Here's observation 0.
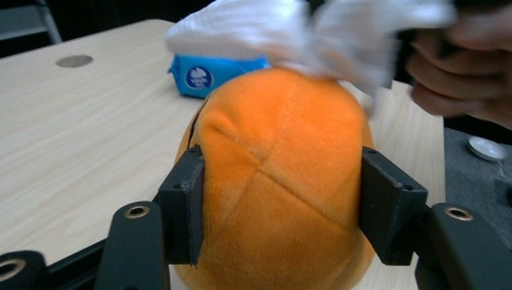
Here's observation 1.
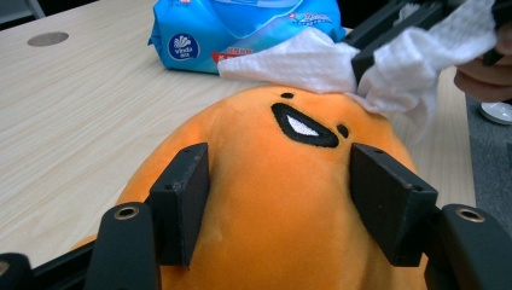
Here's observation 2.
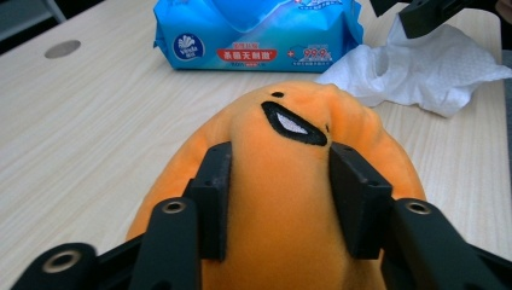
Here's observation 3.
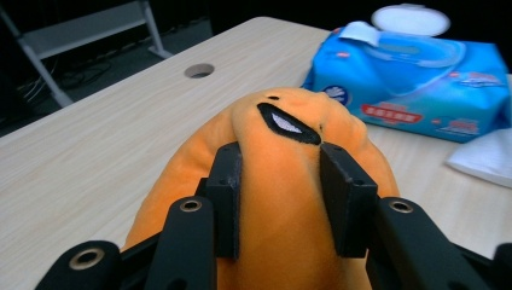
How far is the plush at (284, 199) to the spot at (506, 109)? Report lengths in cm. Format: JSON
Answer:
{"estimate_cm": 28.0}
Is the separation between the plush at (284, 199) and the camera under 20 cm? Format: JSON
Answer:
{"estimate": true}
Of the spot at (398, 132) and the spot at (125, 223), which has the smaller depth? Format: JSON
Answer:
{"estimate": "spot at (125, 223)"}
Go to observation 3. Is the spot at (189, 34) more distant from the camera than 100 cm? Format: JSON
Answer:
{"estimate": true}
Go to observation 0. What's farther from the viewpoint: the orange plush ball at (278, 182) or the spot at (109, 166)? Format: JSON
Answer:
{"estimate": "spot at (109, 166)"}
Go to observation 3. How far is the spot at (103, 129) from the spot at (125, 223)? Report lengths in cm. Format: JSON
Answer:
{"estimate_cm": 15.5}
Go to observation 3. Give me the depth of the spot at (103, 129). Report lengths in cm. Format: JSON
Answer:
{"estimate_cm": 33.6}
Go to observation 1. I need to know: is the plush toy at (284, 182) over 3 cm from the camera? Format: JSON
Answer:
{"estimate": true}
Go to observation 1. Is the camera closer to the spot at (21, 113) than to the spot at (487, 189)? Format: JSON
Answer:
{"estimate": true}
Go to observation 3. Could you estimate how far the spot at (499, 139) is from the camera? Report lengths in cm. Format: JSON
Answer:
{"estimate_cm": 24.7}
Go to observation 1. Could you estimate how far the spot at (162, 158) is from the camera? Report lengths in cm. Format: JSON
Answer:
{"estimate_cm": 9.9}
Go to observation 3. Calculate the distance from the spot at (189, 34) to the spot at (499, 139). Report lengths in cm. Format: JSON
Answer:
{"estimate_cm": 236.1}
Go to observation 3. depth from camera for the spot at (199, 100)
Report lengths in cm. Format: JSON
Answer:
{"estimate_cm": 36.9}
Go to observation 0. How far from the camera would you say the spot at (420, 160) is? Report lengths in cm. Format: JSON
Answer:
{"estimate_cm": 27.9}
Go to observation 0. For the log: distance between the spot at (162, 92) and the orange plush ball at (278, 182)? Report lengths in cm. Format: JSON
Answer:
{"estimate_cm": 31.0}
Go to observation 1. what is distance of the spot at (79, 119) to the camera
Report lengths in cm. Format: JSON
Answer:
{"estimate_cm": 24.2}
